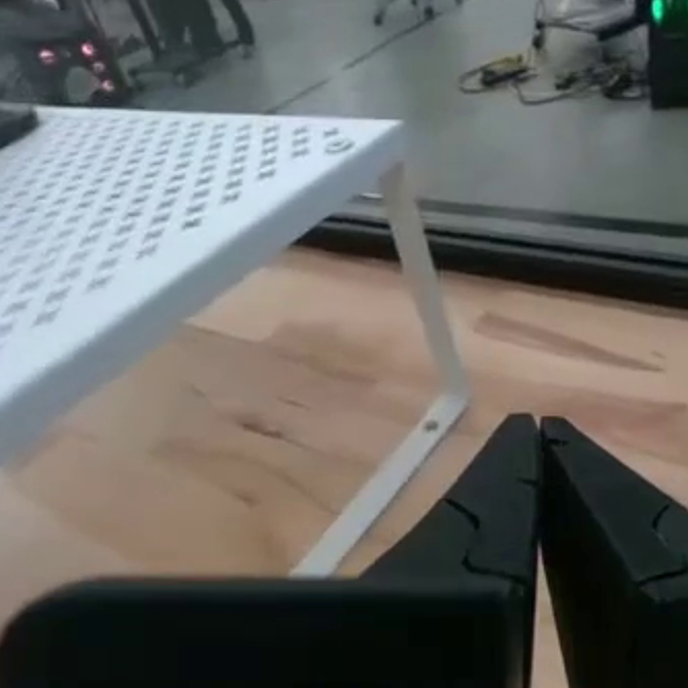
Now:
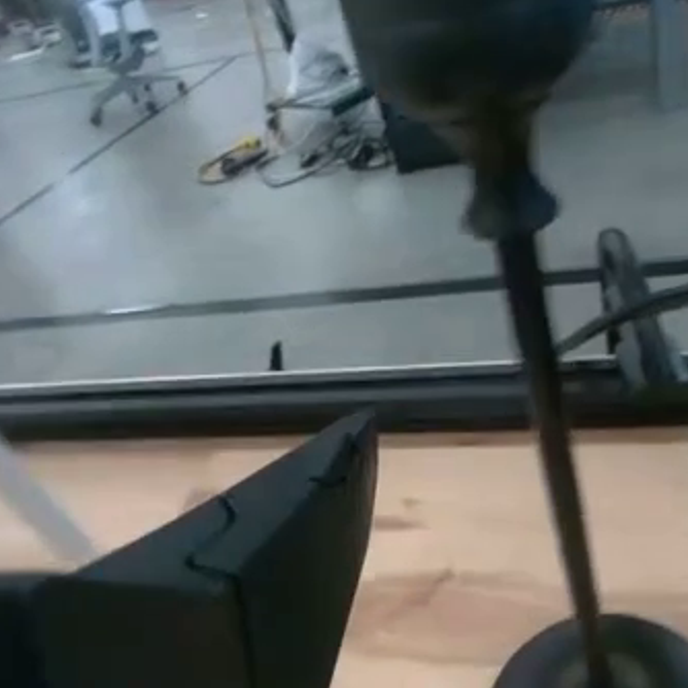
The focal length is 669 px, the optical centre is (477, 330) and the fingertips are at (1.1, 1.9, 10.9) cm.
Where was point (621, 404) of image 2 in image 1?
out of view
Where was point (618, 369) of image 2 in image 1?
out of view
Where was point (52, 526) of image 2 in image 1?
[434, 321]
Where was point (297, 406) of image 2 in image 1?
[582, 266]
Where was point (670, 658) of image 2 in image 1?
out of view
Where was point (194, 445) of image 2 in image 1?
[485, 282]
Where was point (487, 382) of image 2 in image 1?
out of view
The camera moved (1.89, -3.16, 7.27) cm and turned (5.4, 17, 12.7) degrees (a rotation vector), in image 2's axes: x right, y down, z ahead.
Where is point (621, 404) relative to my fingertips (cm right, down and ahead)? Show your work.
Same point in image 1: out of view, so can't triangulate
Depth by eye ≈ 24.3 cm
Right of the camera = (x - centre x) · depth / focal length = (621 - 477) · 24.3 / 669 = 5.2 cm
Down from the camera = (y - centre y) · depth / focal length = (404 - 330) · 24.3 / 669 = 2.7 cm
From the fingertips = (right, down, depth) - fingertips = (5.2, 2.7, 24.3) - (1.1, 1.9, 10.9) = (4.1, 0.8, 13.4) cm
Would closing now pinch that exact spot? no
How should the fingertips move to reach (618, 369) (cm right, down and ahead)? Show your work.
Same point in image 1: out of view, so can't triangulate
Depth by eye ≈ 24.8 cm
Right of the camera = (x - centre x) · depth / focal length = (618 - 477) · 24.8 / 669 = 5.2 cm
Down from the camera = (y - centre y) · depth / focal length = (369 - 330) · 24.8 / 669 = 1.4 cm
From the fingertips = (right, down, depth) - fingertips = (5.2, 1.4, 24.8) - (1.1, 1.9, 10.9) = (4.1, -0.5, 13.9) cm
Would closing now pinch that exact spot? no
